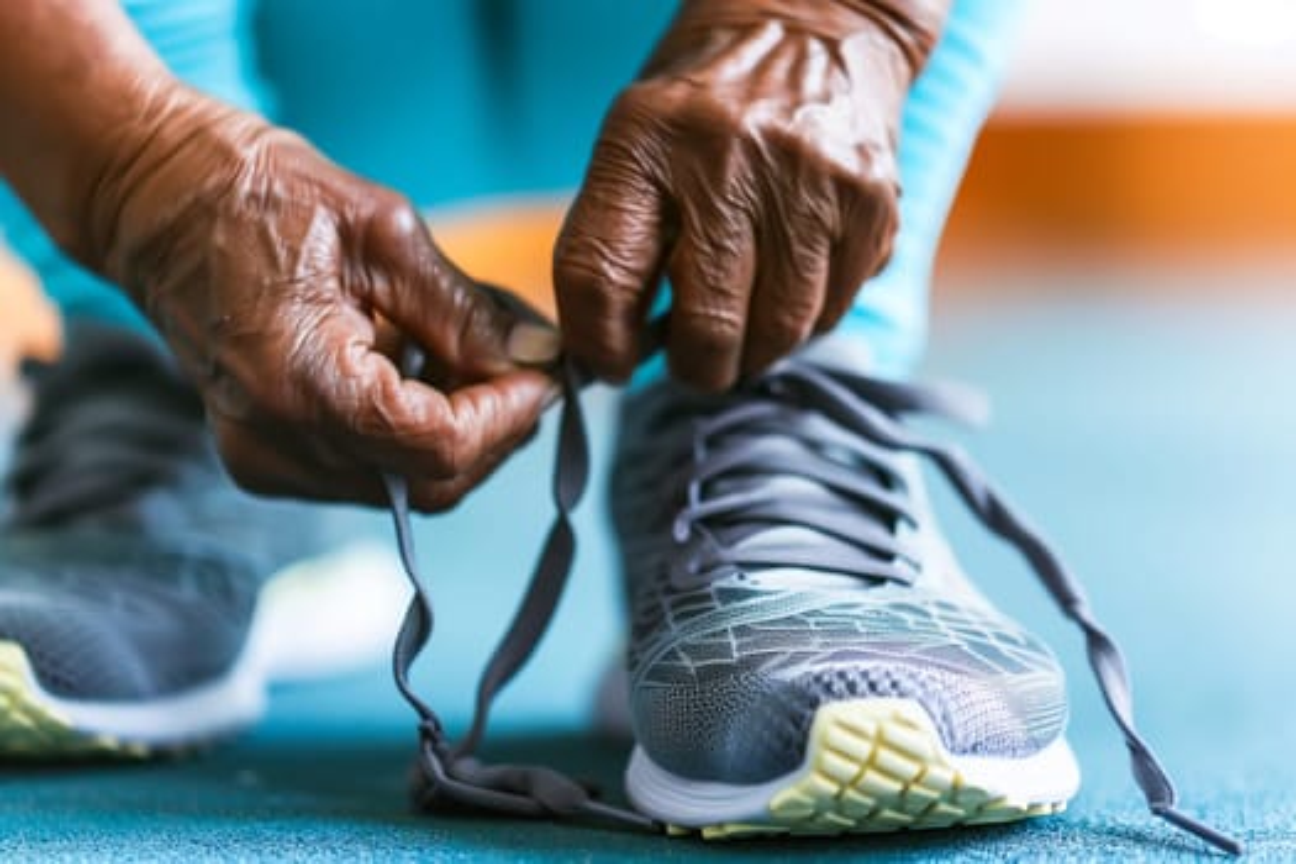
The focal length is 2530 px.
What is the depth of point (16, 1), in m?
0.64
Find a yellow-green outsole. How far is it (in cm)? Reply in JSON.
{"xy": [875, 778], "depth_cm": 54.6}
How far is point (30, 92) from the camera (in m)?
0.64
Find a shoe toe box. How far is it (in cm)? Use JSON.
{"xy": [825, 665], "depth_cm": 56.7}
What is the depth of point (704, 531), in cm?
65.0
